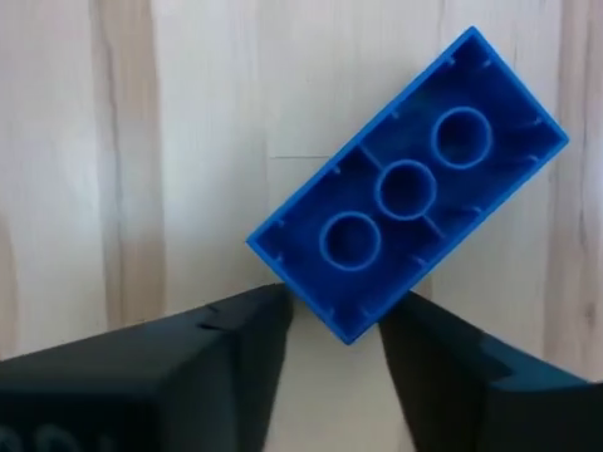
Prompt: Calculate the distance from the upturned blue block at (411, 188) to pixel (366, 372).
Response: They're about 2.2 inches apart.

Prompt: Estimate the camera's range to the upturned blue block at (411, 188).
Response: 3.1 inches from the camera.

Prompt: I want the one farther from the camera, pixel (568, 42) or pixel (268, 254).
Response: My answer is pixel (568, 42).

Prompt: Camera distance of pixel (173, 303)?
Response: I'd estimate 4.2 inches.

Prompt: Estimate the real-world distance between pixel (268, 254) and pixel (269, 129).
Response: approx 1.5 inches

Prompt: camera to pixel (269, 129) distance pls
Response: 4.1 inches or so.

